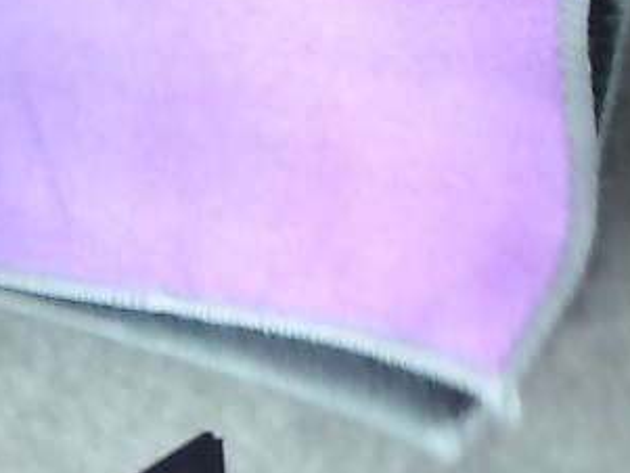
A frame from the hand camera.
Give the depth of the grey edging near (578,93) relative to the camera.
6.9 inches
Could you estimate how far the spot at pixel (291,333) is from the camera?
9.7 inches
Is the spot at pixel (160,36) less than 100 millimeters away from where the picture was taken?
no
